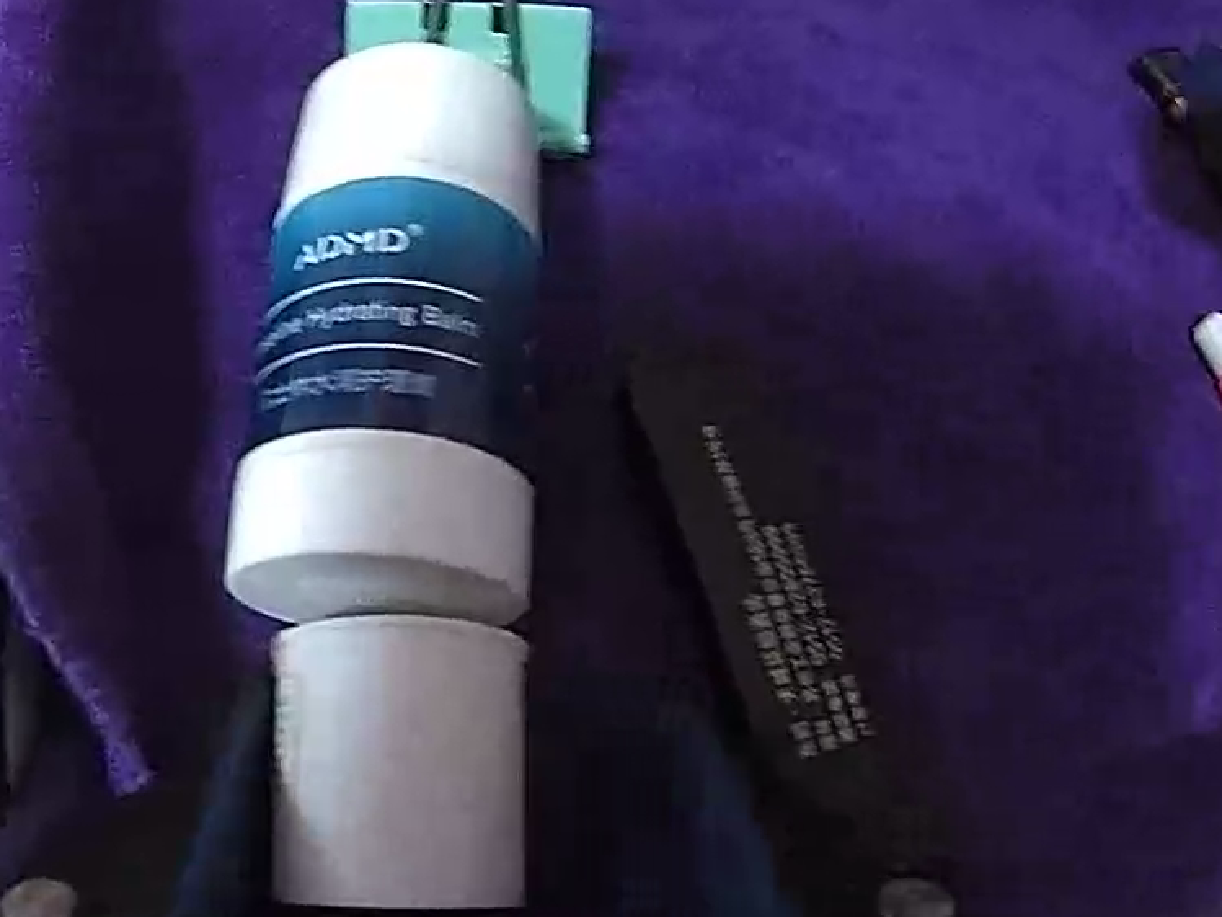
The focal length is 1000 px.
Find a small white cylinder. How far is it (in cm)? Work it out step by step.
Pixel: (394, 712)
Edge pixels: (399, 615), (399, 908)
Size in the image = 908 - 615 = 293 px
Real size ≈ 3.1 cm
Depth = focal length * real size / size in the image = 1000 * 3.1 / 293 = 10.6 cm
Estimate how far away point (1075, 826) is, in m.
0.127
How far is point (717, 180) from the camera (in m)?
0.171
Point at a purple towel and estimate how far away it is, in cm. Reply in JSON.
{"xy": [883, 175], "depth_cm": 17.7}
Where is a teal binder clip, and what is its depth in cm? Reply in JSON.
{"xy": [539, 43], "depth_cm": 15.9}
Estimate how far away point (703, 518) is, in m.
0.132
